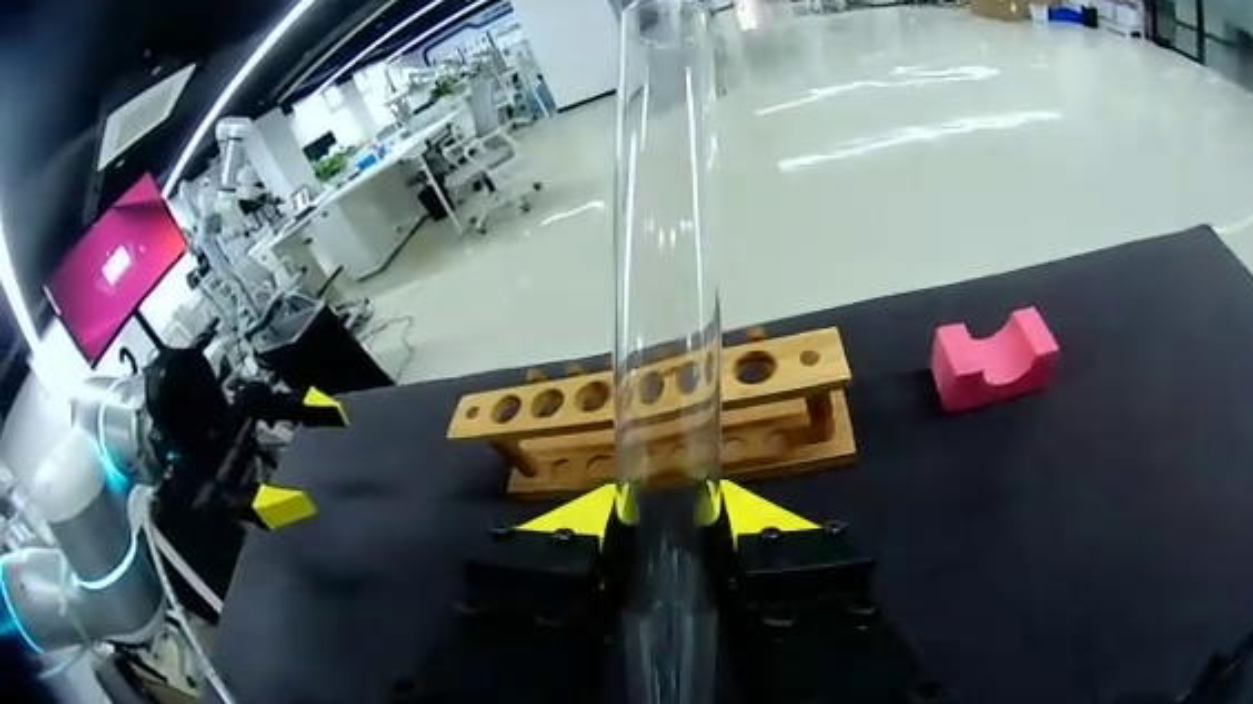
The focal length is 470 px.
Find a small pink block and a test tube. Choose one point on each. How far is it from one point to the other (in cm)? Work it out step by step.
Small pink block: pixel (1009, 365), depth ≈ 24.5 cm
Test tube: pixel (669, 305), depth ≈ 8.7 cm
Offset across the image ≈ 21.3 cm
Depth offset = 24.5 - 8.7 = 15.8 cm
Total distance = sqrt(offset across the image^2 + depth offset^2) = sqrt(21.3^2 + 15.8^2) = 26.5 cm
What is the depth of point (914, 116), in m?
2.370
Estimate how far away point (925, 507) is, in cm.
22.5
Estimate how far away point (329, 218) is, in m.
2.832
